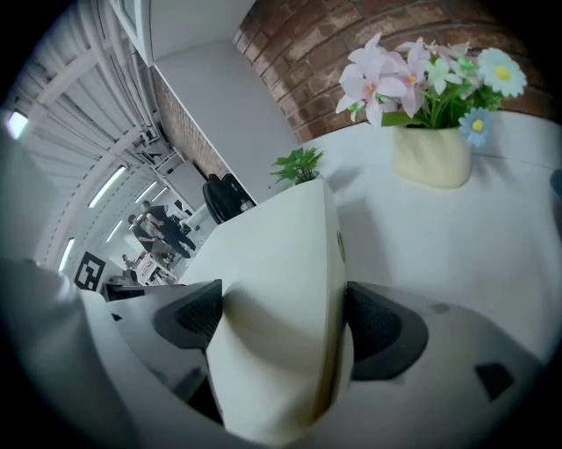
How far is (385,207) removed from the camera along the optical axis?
0.17 m

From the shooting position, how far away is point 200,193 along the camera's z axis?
2230 mm

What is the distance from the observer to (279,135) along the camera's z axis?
0.36 metres

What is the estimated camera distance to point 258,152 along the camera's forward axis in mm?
330

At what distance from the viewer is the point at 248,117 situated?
0.29m

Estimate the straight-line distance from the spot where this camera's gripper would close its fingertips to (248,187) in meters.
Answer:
0.28

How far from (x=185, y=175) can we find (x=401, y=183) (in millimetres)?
2783

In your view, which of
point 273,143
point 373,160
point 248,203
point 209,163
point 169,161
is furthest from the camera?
point 169,161

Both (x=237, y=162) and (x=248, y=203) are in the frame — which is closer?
(x=237, y=162)

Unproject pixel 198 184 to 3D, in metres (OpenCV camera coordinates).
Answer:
(-1.567, -0.675, 2.177)

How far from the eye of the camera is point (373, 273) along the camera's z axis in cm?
13.3

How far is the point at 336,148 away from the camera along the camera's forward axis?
0.31 meters

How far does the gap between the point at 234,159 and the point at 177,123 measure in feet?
6.12

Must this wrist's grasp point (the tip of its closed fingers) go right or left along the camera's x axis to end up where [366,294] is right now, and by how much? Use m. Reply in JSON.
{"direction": "right", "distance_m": 0.050}

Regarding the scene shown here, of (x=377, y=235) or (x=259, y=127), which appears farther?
(x=259, y=127)

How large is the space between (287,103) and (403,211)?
18.81 inches

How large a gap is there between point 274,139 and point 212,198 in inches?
18.86

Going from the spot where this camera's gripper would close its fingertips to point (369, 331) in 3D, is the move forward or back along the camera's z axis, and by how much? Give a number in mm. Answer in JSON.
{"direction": "back", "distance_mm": 57}

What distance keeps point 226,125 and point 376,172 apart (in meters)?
0.34

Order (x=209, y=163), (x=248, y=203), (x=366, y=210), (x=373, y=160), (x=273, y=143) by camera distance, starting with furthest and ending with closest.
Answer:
(x=209, y=163), (x=248, y=203), (x=273, y=143), (x=373, y=160), (x=366, y=210)

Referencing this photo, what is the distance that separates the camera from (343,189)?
245 millimetres

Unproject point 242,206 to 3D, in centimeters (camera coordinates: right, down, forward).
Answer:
(-21.9, -7.9, 70.9)

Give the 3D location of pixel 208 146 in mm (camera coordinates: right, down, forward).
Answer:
(-740, -742, 1128)

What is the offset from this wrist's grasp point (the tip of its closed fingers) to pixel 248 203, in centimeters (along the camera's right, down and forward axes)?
(-18.5, -14.8, 61.3)

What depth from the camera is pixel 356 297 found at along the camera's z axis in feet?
0.21

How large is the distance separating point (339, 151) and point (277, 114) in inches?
8.54

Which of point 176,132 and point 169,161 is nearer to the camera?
point 176,132
